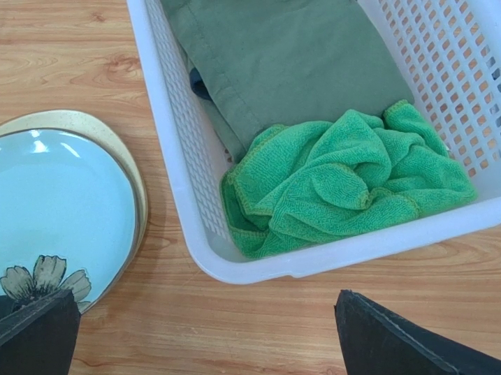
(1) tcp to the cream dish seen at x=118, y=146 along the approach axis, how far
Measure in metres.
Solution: Approximately 0.257 metres.
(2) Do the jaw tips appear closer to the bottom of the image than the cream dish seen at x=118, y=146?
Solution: Yes.
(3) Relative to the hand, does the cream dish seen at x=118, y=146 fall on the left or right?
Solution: Left, judging by the image.
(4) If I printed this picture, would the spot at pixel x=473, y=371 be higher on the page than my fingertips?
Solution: No.
